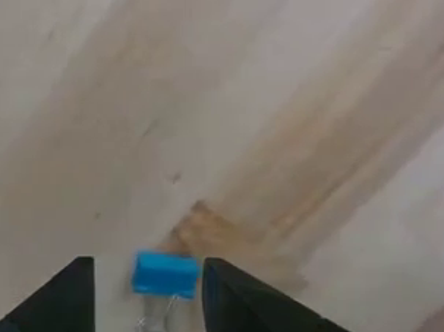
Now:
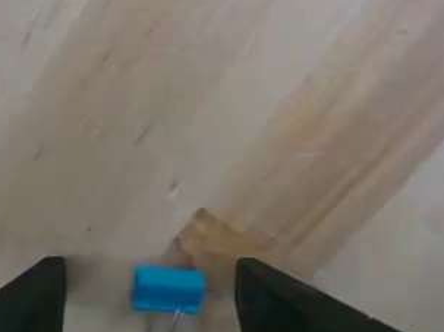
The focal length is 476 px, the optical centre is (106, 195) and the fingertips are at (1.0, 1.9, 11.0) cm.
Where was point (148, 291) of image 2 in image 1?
[147, 276]
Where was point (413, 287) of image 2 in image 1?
[388, 282]
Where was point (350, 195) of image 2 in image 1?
[336, 194]
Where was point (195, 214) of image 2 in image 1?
[193, 206]
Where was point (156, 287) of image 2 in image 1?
[154, 272]
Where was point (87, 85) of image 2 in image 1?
[101, 84]
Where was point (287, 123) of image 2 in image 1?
[280, 127]
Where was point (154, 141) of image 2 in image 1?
[159, 137]
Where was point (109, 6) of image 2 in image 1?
[125, 13]
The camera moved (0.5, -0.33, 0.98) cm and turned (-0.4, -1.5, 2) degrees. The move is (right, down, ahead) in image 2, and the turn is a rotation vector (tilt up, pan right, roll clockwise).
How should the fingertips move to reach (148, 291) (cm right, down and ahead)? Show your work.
Same point in image 1: (147, 276)
Lens distortion: small
Corrected for the turn = (147, 276) rotated by (0.4, 1.5, -2) degrees = (162, 271)
Parallax in y = 271 − 291 = -20 px
Pixels from centre = 271 − 195 = 76 px
Depth = (focal length × move down − pixels from centre × move ahead) ÷ parallax = (476 × (-0.33) − 76 × 0.98) ÷ (-20) = (-157.08 − 74.48) ÷ (-20) = -231.56 ÷ (-20) = 11.6 cm
Right of the camera = (x − centre x) × depth ÷ focal length = (148 − 106) × 11.6 ÷ 476 = 1.0 cm
Down from the camera = (y − centre y) × depth ÷ focal length = (291 − 195) × 11.6 ÷ 476 = 2.3 cm
From the fingertips = (right, down, depth) − fingertips = (1.0, 2.3, 11.6) − (1.0, 1.9, 11.0) = (0.0, 0.4, 0.6) cm
Between the fingers? yes
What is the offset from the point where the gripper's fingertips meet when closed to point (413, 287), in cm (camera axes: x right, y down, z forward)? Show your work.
Same point in image 1: (388, 282)
Lens distortion: small
Corrected for the turn = (388, 282) rotated by (0.4, 1.5, -2) degrees = (408, 270)
Parallax in y = 270 − 287 = -17 px
Pixels from centre = 270 − 195 = 75 px
Depth = (focal length × move down − pixels from centre × move ahead) ÷ parallax = (476 × (-0.33) − 75 × 0.98) ÷ (-17) = (-157.08 − 73.5) ÷ (-17) = -230.58 ÷ (-17) = 13.6 cm
Right of the camera = (x − centre x) × depth ÷ focal length = (413 − 106) × 13.6 ÷ 476 = 8.8 cm
Down from the camera = (y − centre y) × depth ÷ focal length = (287 − 195) × 13.6 ÷ 476 = 2.6 cm
From the fingertips = (right, down, depth) − fingertips = (8.8, 2.6, 13.6) − (1.0, 1.9, 11.0) = (7.8, 0.7, 2.6) cm
Between the fingers? no
